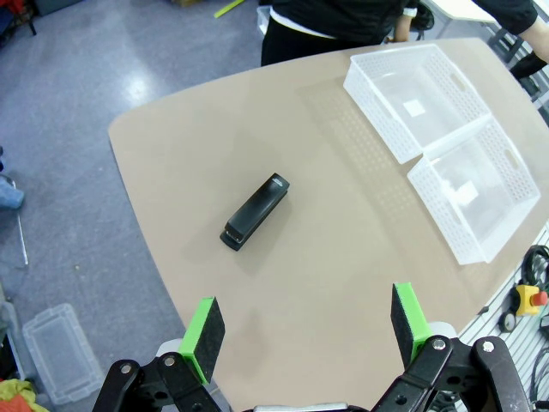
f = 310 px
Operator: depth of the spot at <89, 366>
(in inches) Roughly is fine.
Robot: Looks like 41 inches.
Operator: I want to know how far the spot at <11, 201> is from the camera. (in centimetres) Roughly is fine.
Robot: Roughly 112 centimetres.
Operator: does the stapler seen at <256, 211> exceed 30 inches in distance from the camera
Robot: No
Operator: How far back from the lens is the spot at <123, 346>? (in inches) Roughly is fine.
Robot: I'd say 44 inches.
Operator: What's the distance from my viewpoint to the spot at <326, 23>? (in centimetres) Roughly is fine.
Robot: Roughly 63 centimetres from the viewpoint.
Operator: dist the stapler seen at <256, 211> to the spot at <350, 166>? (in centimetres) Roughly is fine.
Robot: Roughly 21 centimetres in a straight line.
